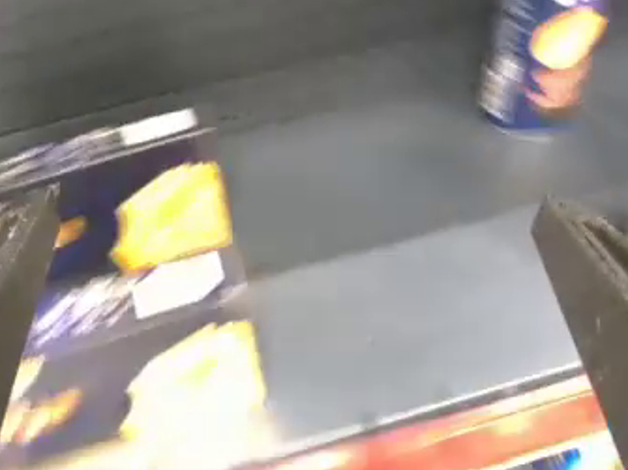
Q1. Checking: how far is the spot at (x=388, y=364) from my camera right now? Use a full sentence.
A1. The camera sees the spot at (x=388, y=364) at a depth of 364 mm.

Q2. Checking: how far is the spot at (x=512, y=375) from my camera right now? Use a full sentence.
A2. The camera sees the spot at (x=512, y=375) at a depth of 359 mm.

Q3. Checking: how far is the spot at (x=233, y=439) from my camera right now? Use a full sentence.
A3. The camera sees the spot at (x=233, y=439) at a depth of 333 mm.

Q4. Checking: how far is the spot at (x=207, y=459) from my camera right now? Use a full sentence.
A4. The camera sees the spot at (x=207, y=459) at a depth of 326 mm.

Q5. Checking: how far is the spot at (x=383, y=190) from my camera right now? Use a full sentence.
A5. The camera sees the spot at (x=383, y=190) at a depth of 462 mm.

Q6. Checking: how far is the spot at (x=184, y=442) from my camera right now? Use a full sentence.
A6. The camera sees the spot at (x=184, y=442) at a depth of 331 mm.

